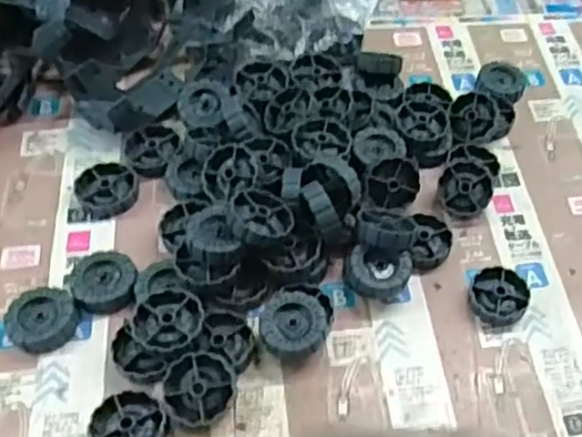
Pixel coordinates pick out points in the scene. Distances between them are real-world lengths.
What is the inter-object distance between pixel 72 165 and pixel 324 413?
253mm

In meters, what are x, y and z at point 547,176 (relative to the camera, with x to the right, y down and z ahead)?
(0.190, -0.032, 0.521)

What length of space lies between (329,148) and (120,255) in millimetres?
149

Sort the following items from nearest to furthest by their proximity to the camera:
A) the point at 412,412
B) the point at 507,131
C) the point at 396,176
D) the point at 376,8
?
the point at 412,412 → the point at 396,176 → the point at 507,131 → the point at 376,8

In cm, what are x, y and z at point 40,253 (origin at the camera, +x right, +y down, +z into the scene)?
(-15.5, 2.3, 49.2)

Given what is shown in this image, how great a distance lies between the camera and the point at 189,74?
1.852 ft

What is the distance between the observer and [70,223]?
50.5 centimetres

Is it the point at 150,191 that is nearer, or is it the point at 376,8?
the point at 150,191

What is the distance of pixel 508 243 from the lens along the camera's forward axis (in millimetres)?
486

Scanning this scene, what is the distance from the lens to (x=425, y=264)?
0.469 m

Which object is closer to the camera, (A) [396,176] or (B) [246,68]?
(A) [396,176]

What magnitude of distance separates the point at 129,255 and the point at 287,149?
4.85 inches

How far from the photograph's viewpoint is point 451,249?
1.588 ft

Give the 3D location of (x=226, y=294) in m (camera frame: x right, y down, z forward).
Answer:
(-0.037, 0.046, 0.449)

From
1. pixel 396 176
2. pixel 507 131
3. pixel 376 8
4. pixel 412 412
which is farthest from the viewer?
pixel 376 8

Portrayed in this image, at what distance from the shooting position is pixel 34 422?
0.421 meters

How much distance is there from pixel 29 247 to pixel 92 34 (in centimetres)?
18.5

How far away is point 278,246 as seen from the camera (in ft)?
1.489

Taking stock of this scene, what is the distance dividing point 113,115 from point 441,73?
9.99 inches

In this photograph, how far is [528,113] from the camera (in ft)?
1.838

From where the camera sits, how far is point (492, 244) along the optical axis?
1.589ft

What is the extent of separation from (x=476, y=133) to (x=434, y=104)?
38 millimetres

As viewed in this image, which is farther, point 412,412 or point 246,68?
point 246,68
